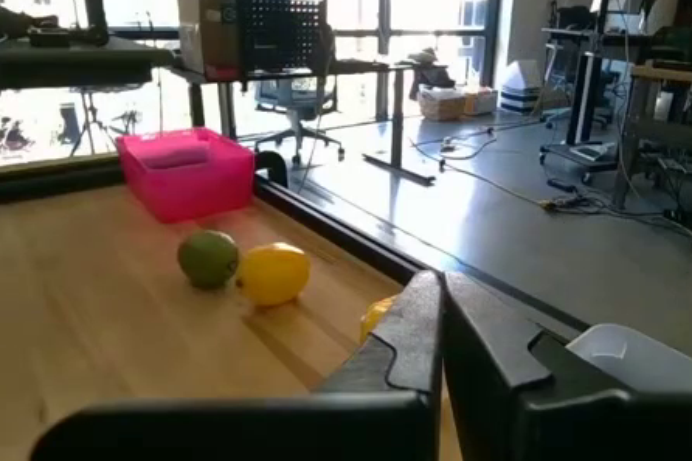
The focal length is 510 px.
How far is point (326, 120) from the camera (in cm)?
447.3
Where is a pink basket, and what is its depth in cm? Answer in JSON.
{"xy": [190, 168], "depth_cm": 56.0}
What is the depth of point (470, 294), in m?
0.09
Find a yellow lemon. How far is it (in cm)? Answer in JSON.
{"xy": [272, 277], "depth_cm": 40.6}
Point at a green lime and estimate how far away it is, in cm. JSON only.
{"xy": [207, 252], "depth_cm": 43.5}
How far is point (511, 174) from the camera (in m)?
3.79
